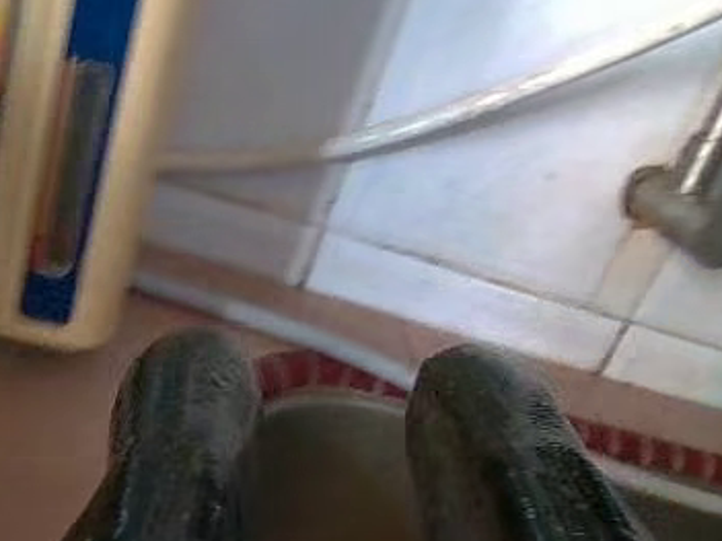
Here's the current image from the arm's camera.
The range from the camera to the point at (272, 385) is 0.38 m.
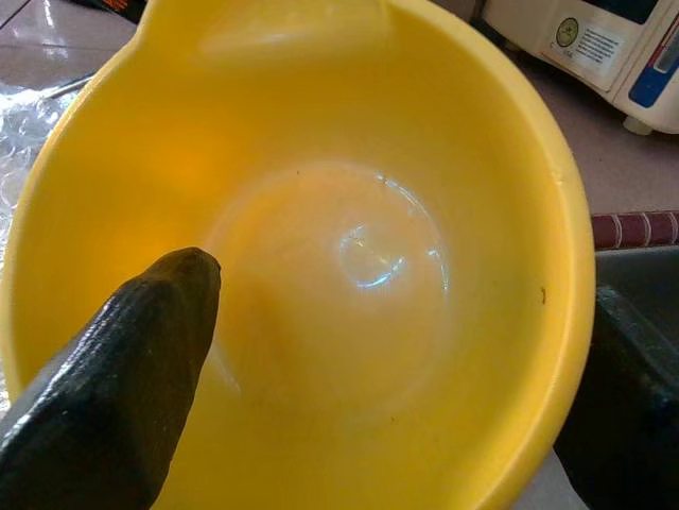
The range from the camera to the point at (278, 411) is 0.11 m.
